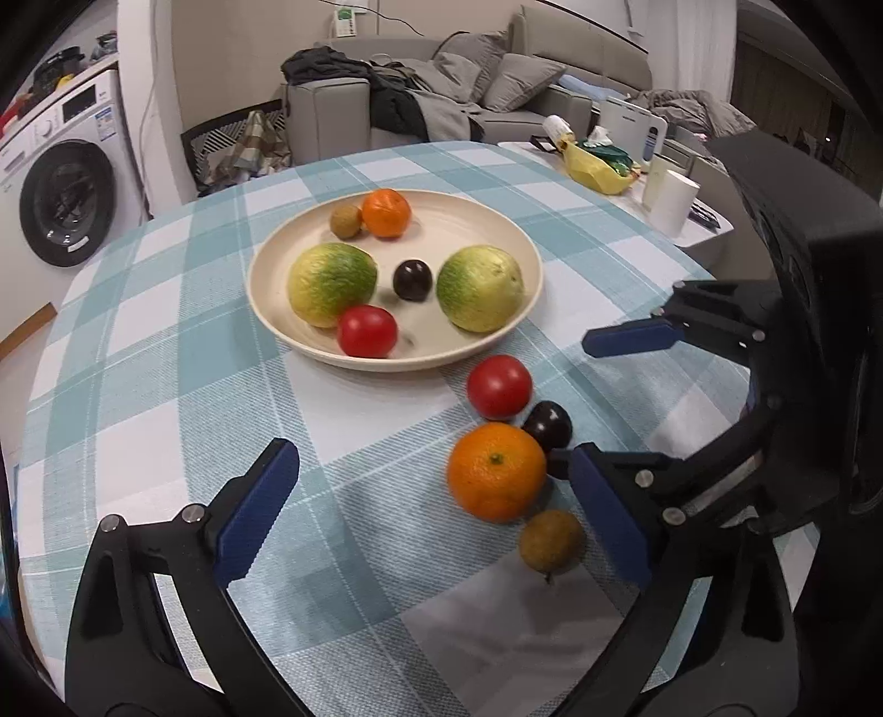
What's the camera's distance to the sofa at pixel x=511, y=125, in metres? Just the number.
1.172
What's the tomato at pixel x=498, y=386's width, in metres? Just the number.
0.031
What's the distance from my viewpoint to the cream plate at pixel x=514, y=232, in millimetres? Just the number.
243
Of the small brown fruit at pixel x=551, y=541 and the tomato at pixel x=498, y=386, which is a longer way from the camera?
tomato
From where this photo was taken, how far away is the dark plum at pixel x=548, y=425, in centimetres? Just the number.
14.0
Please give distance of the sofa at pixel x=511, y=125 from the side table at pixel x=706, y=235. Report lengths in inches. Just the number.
37.0
